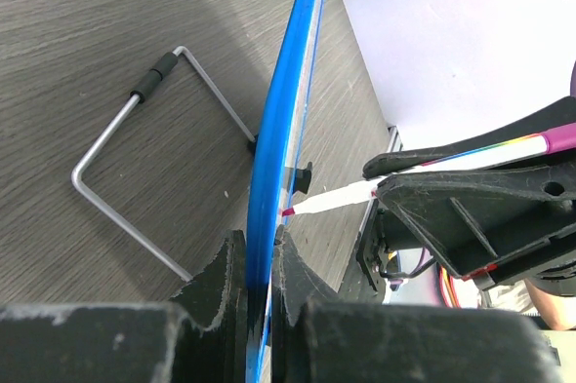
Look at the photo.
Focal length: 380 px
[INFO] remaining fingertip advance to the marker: 53mm.
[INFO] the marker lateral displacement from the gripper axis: 146mm right.
